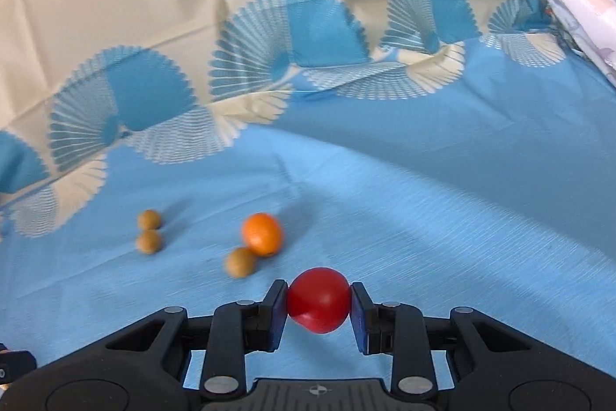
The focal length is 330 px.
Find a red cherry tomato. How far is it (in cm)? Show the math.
Pixel: (319, 295)
Endpoints: (293, 281), (347, 316)
Size in pixels = √((347 - 293)² + (316 - 281)²) = 64 px
True size ≈ 2.6 cm
Depth = focal length · true size / size in pixels = 330 · 2.6 / 64 = 13.4 cm
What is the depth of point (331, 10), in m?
0.432
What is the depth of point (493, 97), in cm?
39.7
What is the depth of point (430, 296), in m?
0.241
